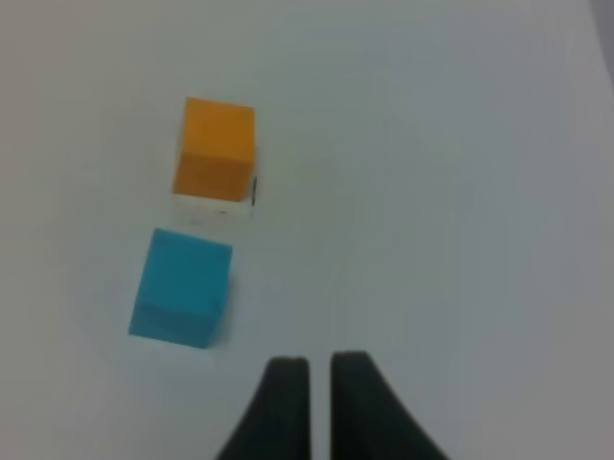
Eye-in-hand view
<question>Could you tell me the width of the orange cube @ <217, 148>, in centimetres?</question>
<answer>4.2</answer>
<question>Depth to the orange cube @ <217, 148>, please. In centimetres, please.</question>
<answer>40.7</answer>
